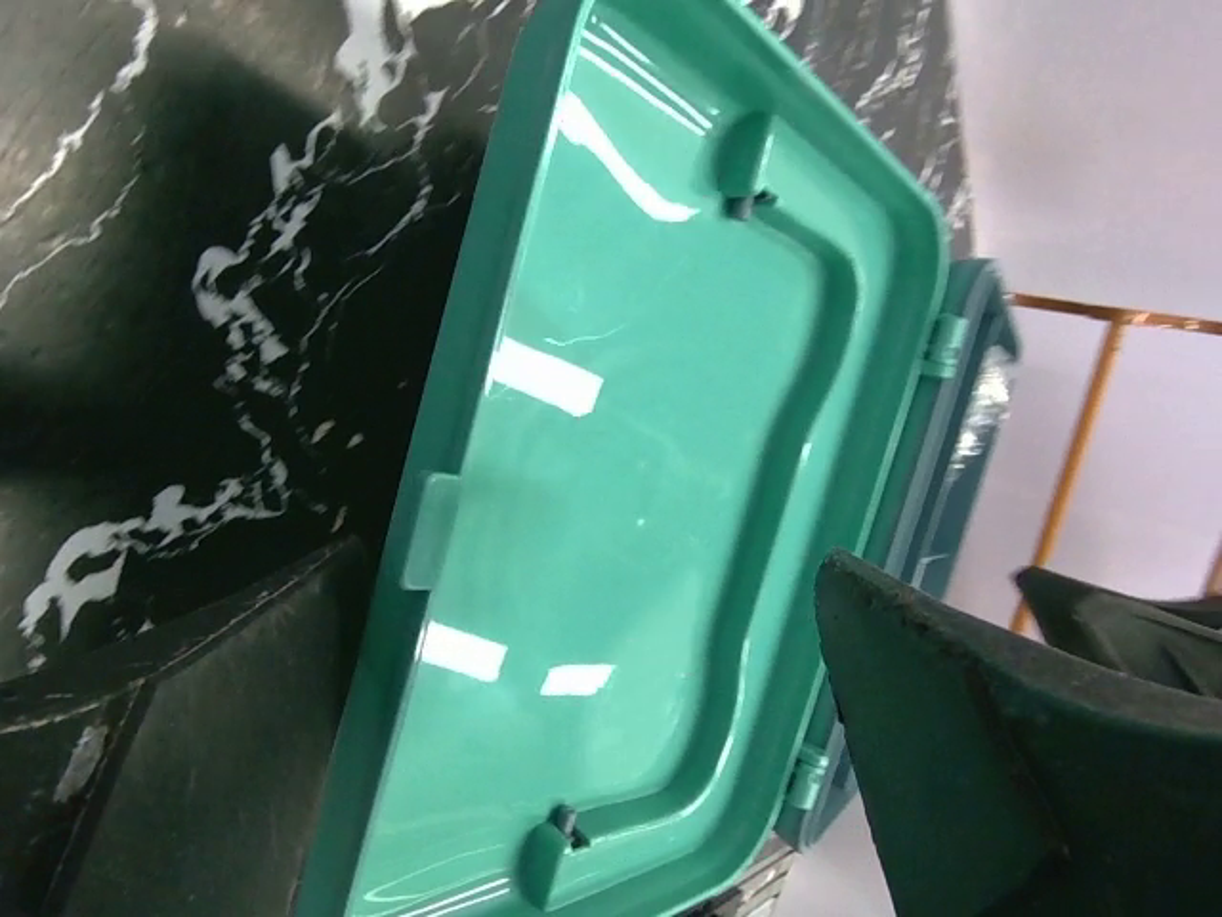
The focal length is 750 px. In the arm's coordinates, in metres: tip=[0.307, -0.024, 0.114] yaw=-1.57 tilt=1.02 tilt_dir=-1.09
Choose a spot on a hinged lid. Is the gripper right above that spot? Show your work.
Hinged lid: at (701, 276)
Going straight down, the gripper lands at: (499, 523)
Gap right in the image ≈ 0.066 m
Gap up in the image ≈ 0.043 m
Image right, in the arm's axes = (cos(yaw), sin(yaw)) = (cos(-1.57), sin(-1.57)) = (0.001, -1.000)
Image up, in the arm's axes = (-sin(yaw), cos(yaw)) = (1.000, 0.001)
Move = gap right × image right + gap up × image up = 0.066 × (0.001, -1.000) + 0.043 × (1.000, 0.001) = (0.043, -0.066) m
Goal = tip + move = (0.307, -0.024) + (0.043, -0.066) = (0.350, -0.090) m
Length of the move = √(0.043² + (-0.066)²) = 0.079 m
Lined up (within 0.02 m)? 0.079 ≥ 0.02, so no
